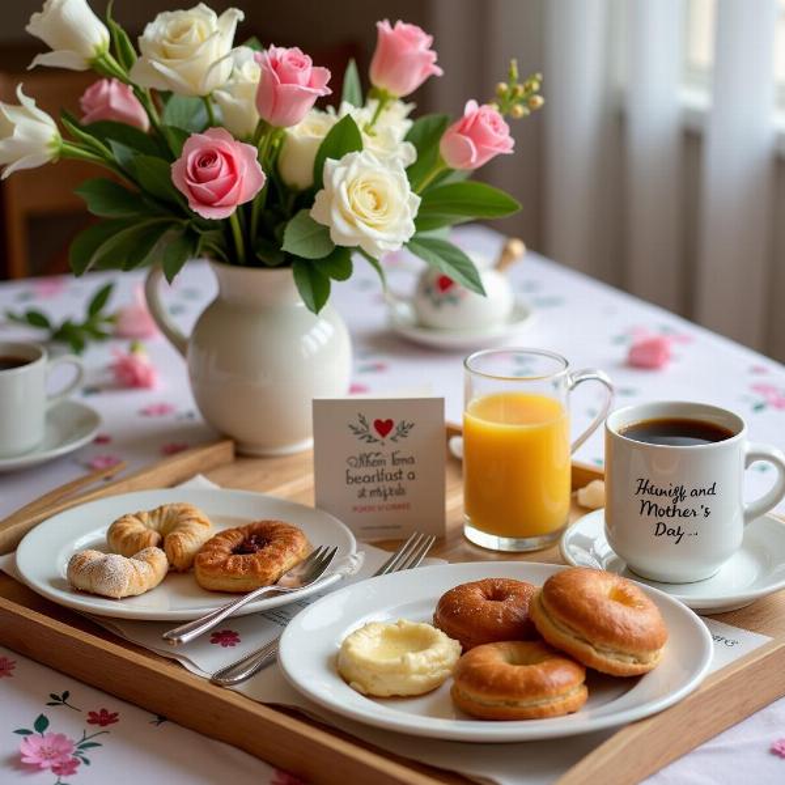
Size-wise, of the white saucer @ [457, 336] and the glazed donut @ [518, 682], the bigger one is the white saucer.
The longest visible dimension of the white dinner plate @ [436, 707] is 0.8 ft.
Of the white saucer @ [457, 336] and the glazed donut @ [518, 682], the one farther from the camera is the white saucer.
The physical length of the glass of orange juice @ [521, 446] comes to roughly 0.5 ft.
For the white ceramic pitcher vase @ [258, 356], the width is 0.6 ft.
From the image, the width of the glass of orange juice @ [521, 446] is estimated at 0.3 ft.
